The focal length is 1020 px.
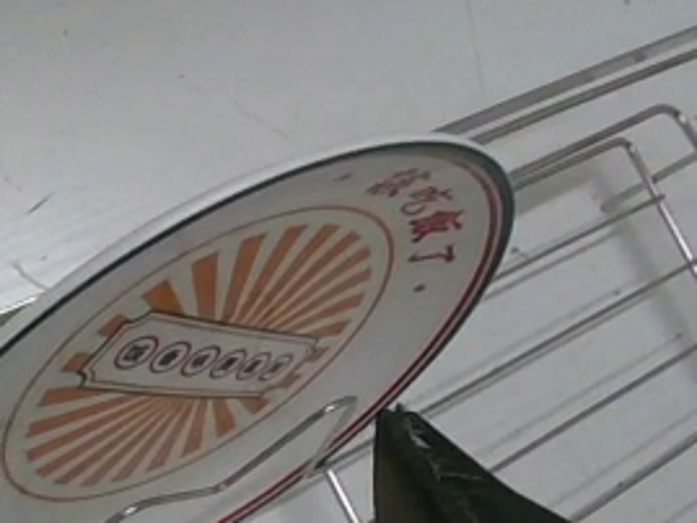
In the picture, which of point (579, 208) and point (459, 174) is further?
point (579, 208)

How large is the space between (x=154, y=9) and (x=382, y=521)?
293mm

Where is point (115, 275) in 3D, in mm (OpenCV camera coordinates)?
(-45, 3, 193)

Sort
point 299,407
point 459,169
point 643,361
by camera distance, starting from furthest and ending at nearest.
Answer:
point 643,361 → point 299,407 → point 459,169

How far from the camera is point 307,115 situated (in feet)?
1.327

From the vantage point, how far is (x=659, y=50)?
19.81 inches

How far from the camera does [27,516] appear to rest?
246 mm

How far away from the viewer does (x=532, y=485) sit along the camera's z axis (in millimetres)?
395

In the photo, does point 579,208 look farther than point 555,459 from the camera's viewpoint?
Yes

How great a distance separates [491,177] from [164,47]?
0.187 m

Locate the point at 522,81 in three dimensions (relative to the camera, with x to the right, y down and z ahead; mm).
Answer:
(74, -77, 459)

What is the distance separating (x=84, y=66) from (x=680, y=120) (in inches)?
10.88

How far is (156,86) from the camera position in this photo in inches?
14.93

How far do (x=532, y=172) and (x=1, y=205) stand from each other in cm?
22.2

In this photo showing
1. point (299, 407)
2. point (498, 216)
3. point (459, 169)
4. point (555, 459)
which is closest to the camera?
point (459, 169)

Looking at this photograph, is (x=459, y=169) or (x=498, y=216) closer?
(x=459, y=169)

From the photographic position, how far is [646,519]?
0.414 meters

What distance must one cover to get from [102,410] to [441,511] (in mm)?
145

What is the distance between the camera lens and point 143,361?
0.226 m

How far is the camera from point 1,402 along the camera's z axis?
0.199 m

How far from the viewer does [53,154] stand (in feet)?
1.154

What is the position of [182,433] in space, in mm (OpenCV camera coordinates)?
(-44, 46, 266)

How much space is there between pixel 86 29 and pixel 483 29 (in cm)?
17.7
